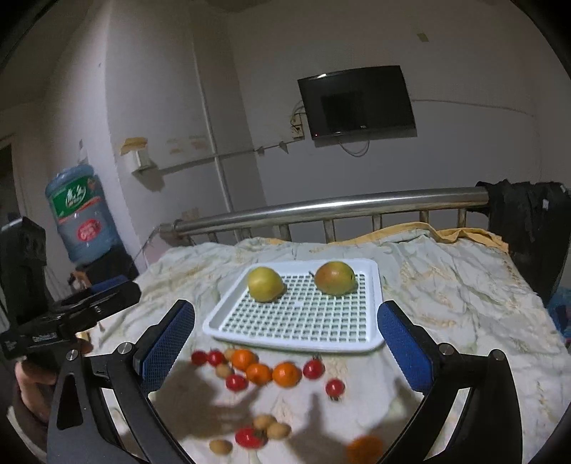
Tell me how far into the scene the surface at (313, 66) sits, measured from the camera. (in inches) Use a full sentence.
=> The photo places the surface at (313, 66) at a depth of 48 inches.
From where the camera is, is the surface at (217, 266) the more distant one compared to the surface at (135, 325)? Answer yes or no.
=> Yes
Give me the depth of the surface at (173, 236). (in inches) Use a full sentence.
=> In camera coordinates, the surface at (173, 236) has a depth of 32 inches.
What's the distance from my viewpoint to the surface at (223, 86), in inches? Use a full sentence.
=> Along the camera's viewing axis, the surface at (223, 86) is 49 inches out.
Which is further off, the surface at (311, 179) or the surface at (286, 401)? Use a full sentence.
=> Of the surface at (311, 179) and the surface at (286, 401), the camera is farther from the surface at (311, 179).
